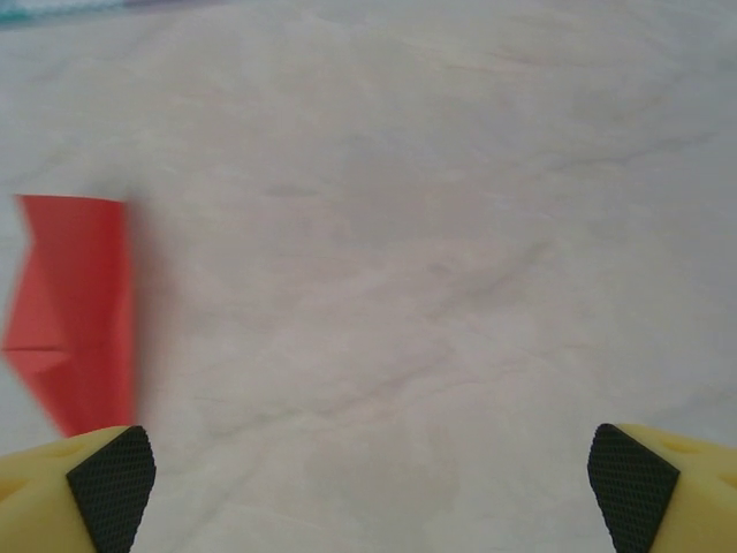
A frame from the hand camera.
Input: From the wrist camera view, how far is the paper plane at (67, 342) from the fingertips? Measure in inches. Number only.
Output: 9.7
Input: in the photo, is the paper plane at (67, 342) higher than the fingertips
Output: yes
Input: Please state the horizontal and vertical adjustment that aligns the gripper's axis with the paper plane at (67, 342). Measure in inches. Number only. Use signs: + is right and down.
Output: -7.0, 3.1
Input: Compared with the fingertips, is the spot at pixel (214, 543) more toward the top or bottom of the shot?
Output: bottom
